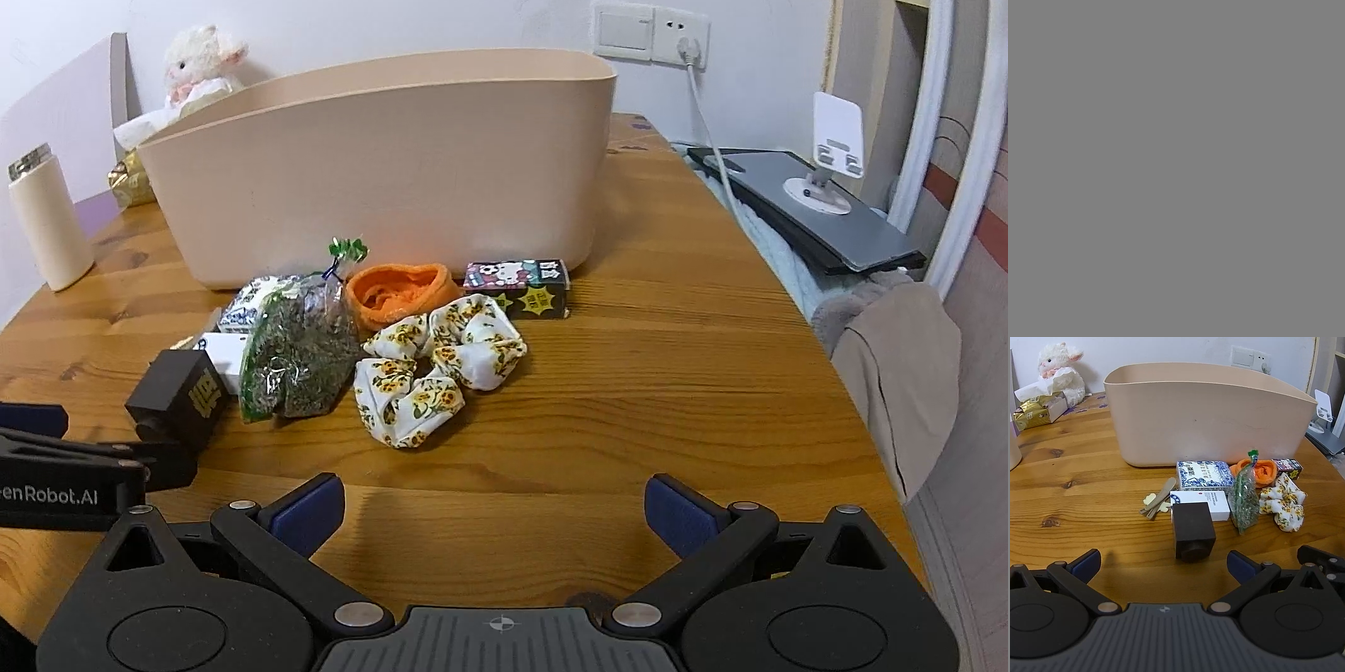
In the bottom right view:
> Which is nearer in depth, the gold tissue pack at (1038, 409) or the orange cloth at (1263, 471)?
The orange cloth.
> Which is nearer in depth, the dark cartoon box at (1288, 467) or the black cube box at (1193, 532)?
The black cube box.
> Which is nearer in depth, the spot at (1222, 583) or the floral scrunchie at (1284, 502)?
The spot at (1222, 583).
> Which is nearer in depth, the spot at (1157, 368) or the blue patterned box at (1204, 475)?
The blue patterned box at (1204, 475).
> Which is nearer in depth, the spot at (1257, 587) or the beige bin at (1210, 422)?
The spot at (1257, 587).
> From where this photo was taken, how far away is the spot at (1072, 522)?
~18.9cm.
